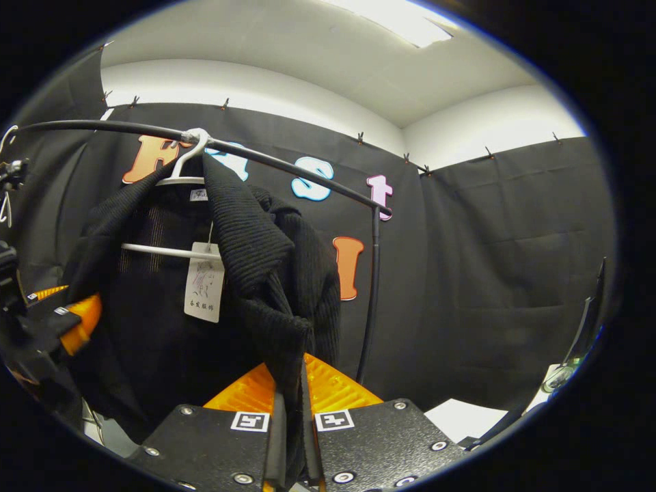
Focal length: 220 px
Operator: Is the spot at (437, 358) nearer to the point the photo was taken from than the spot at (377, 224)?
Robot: no
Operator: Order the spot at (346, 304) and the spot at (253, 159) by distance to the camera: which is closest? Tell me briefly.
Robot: Closer: the spot at (253, 159)
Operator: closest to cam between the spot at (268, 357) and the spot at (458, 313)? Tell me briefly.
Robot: Closer: the spot at (268, 357)
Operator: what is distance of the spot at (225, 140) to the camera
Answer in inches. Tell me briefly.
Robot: Roughly 32.5 inches.
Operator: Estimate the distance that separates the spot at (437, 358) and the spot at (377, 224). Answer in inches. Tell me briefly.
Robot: About 44.6 inches.
